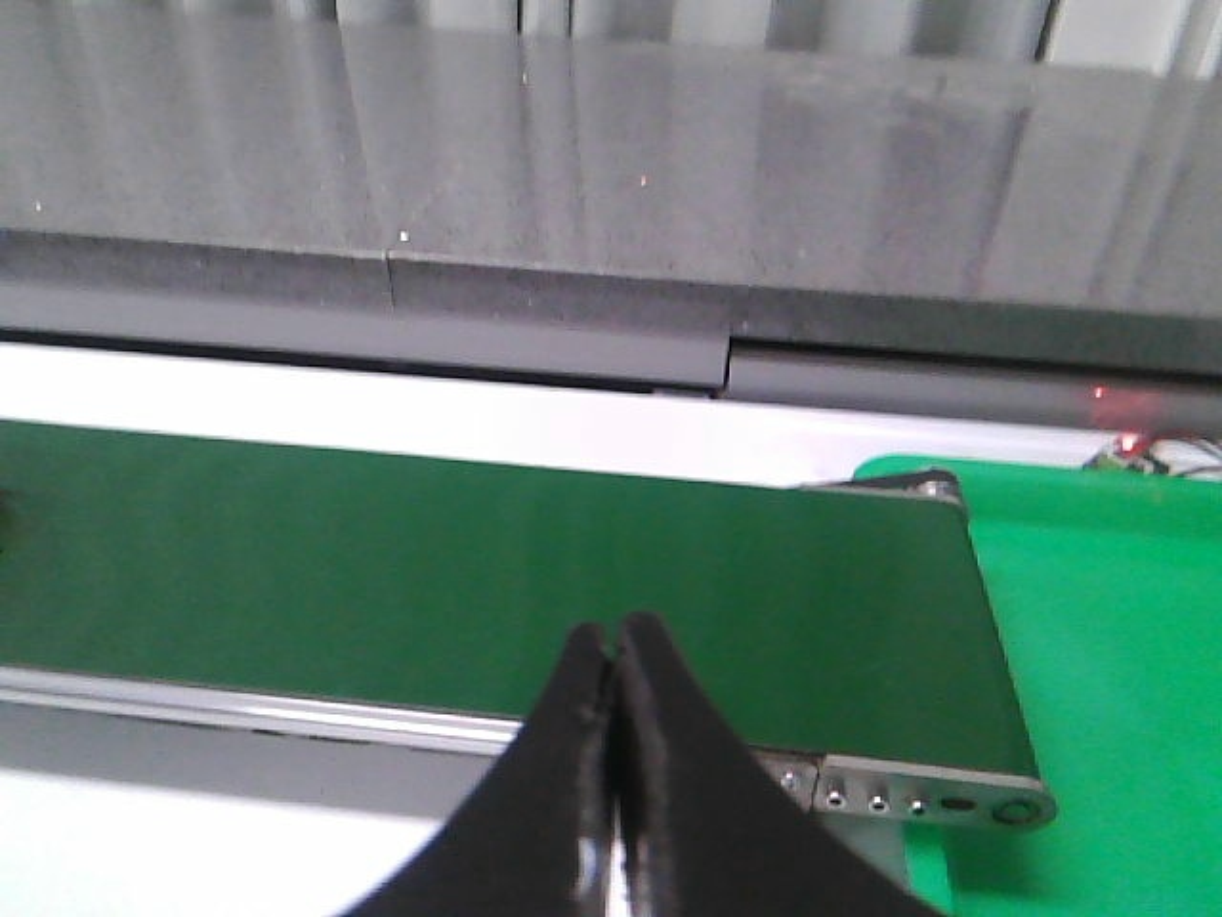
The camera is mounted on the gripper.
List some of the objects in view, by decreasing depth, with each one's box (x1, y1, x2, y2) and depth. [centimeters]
dark green board: [859, 457, 1222, 917]; 49.0 cm
dark green board: [0, 422, 1035, 774]; 38.0 cm

